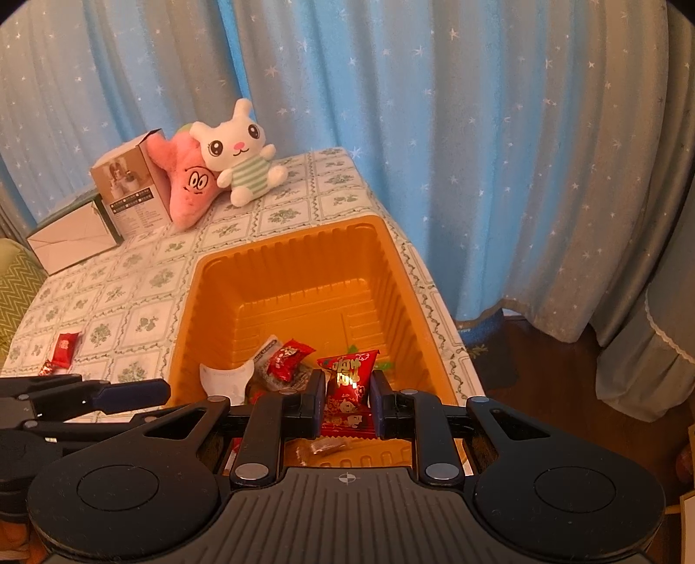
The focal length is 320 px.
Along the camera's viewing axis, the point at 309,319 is 349 millimeters out.
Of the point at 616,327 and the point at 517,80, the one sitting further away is the point at 616,327.
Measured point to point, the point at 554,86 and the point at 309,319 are 792 millimeters apart.
